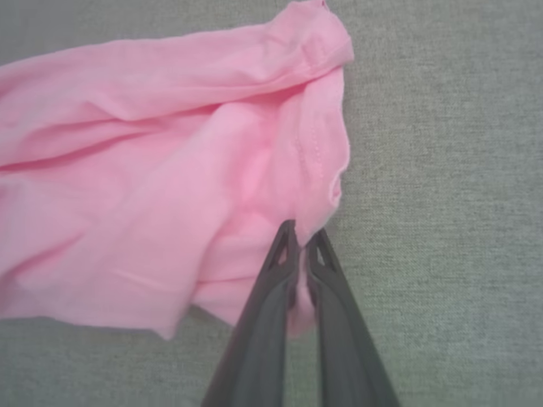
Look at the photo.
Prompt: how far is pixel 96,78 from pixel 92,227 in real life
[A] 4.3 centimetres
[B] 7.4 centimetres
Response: B

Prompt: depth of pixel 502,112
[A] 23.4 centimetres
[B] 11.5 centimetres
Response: B

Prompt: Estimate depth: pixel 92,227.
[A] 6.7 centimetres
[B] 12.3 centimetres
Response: B

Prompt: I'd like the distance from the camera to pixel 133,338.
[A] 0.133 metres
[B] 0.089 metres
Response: A

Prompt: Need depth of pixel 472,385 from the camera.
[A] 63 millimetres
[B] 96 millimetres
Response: B

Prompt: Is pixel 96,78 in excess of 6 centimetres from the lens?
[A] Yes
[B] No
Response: A

